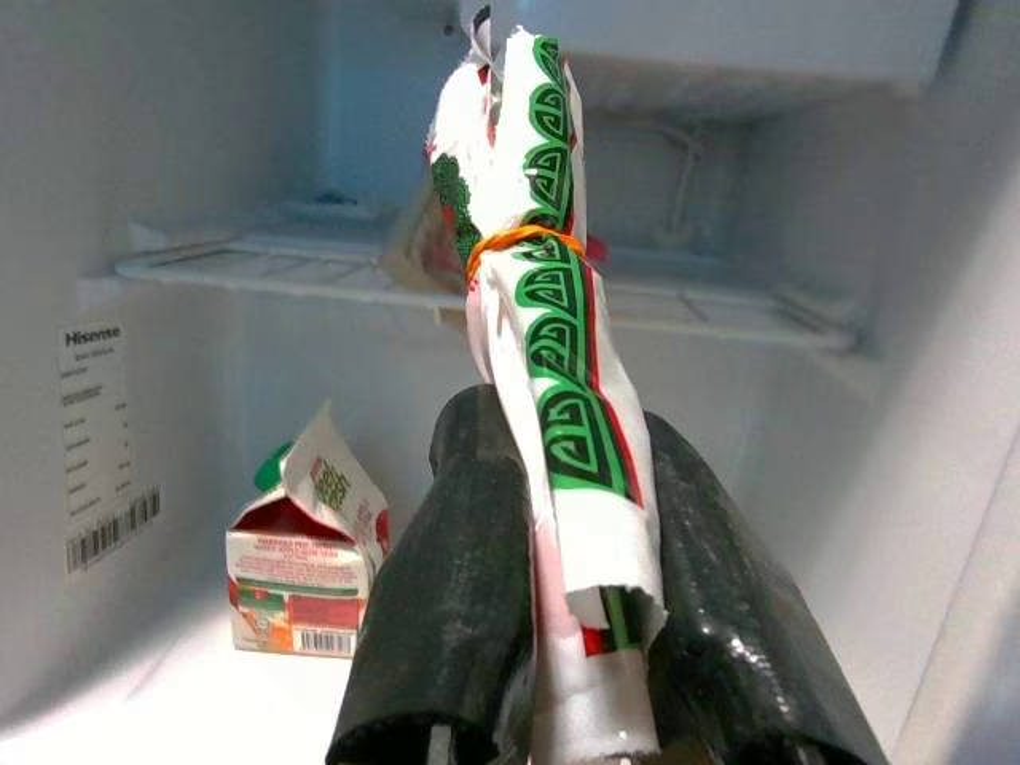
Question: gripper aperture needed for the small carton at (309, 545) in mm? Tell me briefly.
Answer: Approximately 72 mm.

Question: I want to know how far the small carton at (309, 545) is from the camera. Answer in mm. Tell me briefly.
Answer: 298 mm from the camera.

